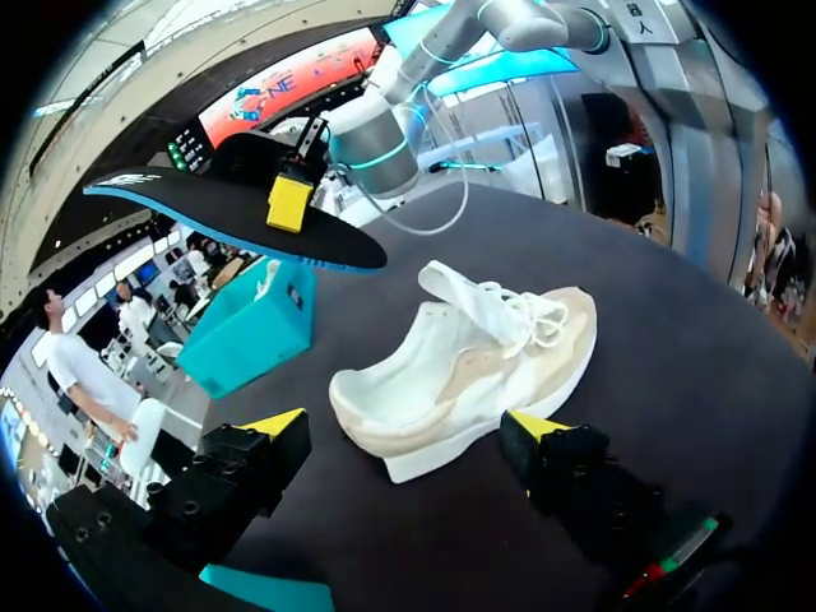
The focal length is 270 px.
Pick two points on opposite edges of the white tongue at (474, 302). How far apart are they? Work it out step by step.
Physical span ≈ 9.0 cm
Edges: (424, 267), (518, 333)
Apparent span = √((518 − 424)² + (333 − 267)²) = 115 px
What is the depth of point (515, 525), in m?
0.158
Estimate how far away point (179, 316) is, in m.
3.963
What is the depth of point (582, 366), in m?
0.220
